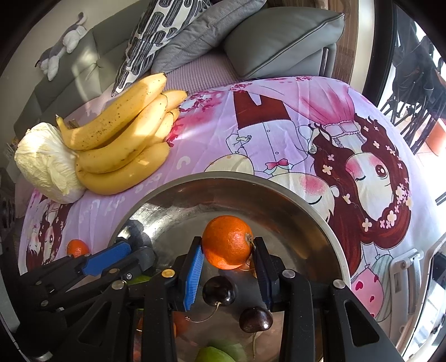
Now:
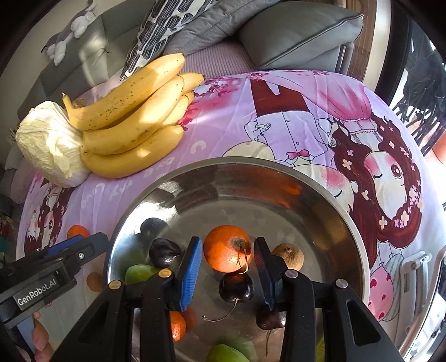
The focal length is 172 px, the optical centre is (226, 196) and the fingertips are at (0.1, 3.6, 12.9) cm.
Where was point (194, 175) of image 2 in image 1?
[179, 190]
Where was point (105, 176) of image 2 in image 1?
[99, 193]
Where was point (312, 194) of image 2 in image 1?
[289, 203]
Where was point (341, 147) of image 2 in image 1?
[322, 152]
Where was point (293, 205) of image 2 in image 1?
[272, 214]
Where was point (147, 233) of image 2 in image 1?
[139, 245]
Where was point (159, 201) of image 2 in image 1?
[148, 215]
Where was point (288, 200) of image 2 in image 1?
[267, 210]
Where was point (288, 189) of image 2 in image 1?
[267, 200]
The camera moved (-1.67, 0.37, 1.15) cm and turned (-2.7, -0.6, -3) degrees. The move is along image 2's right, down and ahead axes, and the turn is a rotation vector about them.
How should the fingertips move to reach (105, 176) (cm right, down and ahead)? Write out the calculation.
Match in image 1: (99, 193)
Lens distortion: too large to triangulate
Estimated depth ~ 20.4 cm
Right of the camera ~ -17.7 cm
Down from the camera ~ -2.9 cm
From the fingertips = (right, down, depth) - fingertips = (-17.7, -2.9, 20.4) - (0.1, 3.6, 12.9) = (-17.8, -6.5, 7.5) cm
Between the fingers? no
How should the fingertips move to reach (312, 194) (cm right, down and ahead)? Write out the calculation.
Match in image 1: (289, 203)
Lens distortion: too large to triangulate
Estimated depth ~ 12.6 cm
Right of the camera ~ 6.9 cm
Down from the camera ~ -0.2 cm
From the fingertips = (right, down, depth) - fingertips = (6.9, -0.2, 12.6) - (0.1, 3.6, 12.9) = (6.8, -3.8, -0.3) cm
Between the fingers? no
